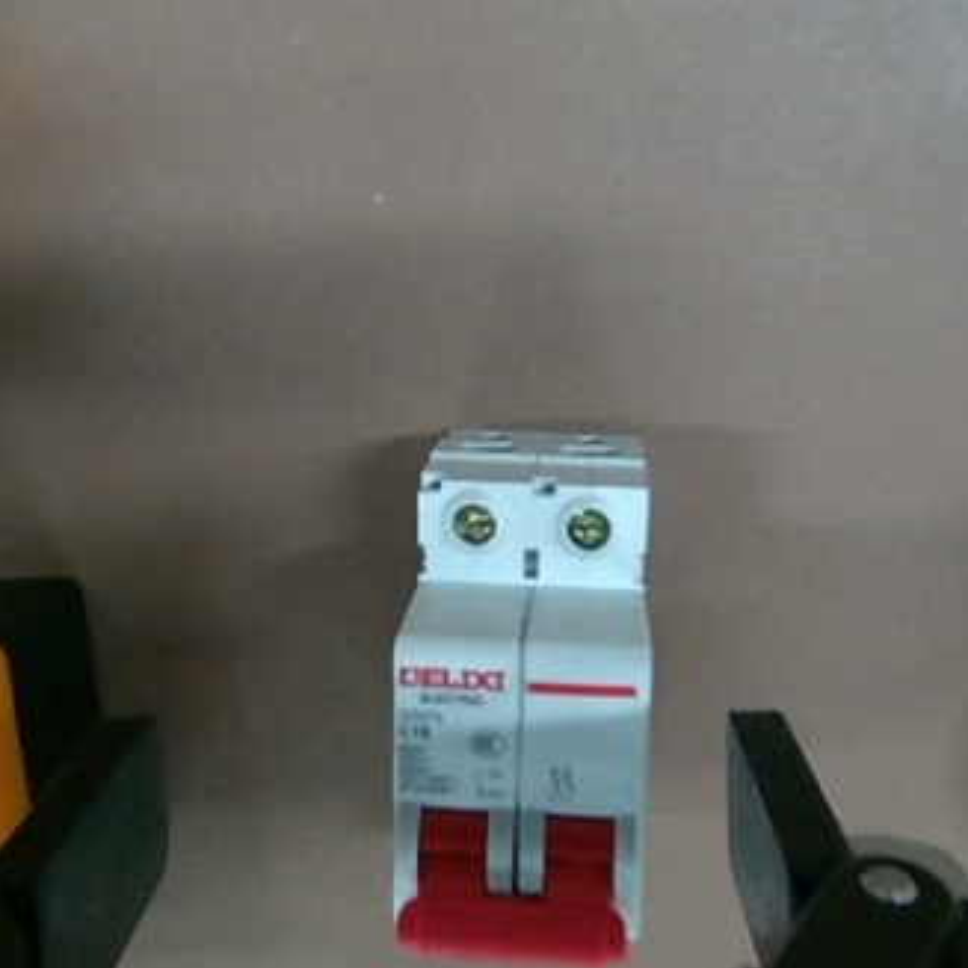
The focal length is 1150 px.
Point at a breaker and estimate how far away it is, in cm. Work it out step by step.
Pixel: (522, 652)
Edges: (395, 697), (649, 697)
Apparent span = 649 - 395 = 254 px
Actual span: about 3.5 cm
Depth = focal length * actual span / apparent span = 1150 * 3.5 / 254 = 15.8 cm
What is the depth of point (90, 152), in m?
0.215
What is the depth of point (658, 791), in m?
0.226
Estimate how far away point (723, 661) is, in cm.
22.1
